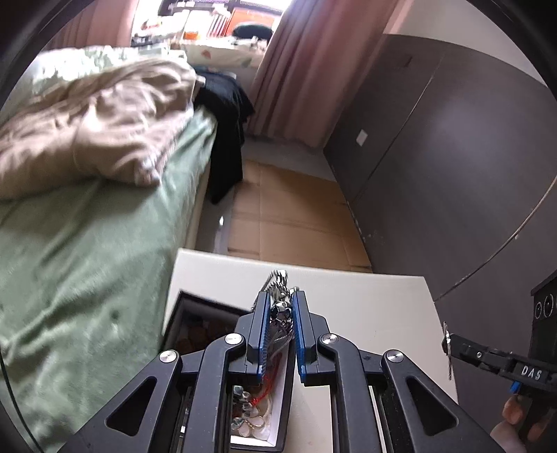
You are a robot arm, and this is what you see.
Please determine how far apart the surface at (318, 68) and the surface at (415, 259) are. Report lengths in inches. 50.7
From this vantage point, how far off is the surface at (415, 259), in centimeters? 74.1
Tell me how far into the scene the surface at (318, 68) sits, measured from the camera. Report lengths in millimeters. 1057
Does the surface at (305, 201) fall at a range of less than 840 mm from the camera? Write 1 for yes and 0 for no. 0
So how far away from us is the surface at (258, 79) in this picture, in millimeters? 1081
